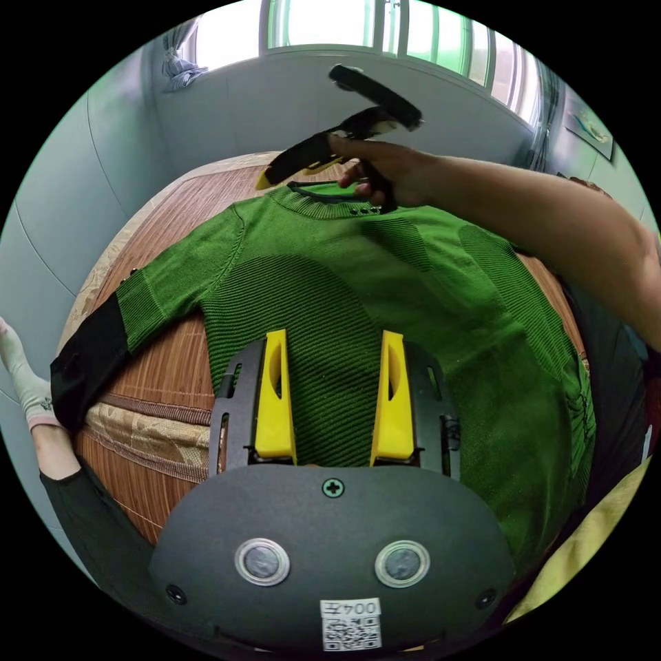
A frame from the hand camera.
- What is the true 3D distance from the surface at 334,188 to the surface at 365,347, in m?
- Looks like 0.340 m.
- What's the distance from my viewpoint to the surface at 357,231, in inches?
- 9.8 in.
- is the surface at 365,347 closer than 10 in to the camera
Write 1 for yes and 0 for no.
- 1
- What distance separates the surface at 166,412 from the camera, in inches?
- 5.4 in, roughly.
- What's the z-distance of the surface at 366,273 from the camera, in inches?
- About 8.3 in.
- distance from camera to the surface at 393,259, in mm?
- Approximately 224 mm.
